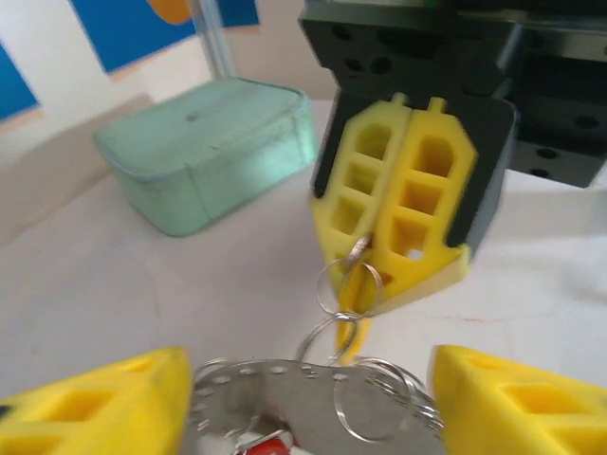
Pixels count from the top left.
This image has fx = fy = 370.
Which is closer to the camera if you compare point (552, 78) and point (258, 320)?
Point (552, 78)
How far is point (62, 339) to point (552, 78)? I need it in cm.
Approx. 41.8 cm
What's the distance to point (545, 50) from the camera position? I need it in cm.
Approx. 10.1 cm
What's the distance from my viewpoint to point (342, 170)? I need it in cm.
Approx. 11.5 cm
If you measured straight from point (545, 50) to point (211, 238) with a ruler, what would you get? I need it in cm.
Approx. 38.4 cm
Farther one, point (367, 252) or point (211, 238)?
Point (211, 238)
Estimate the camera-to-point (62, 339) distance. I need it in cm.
Approx. 35.2 cm
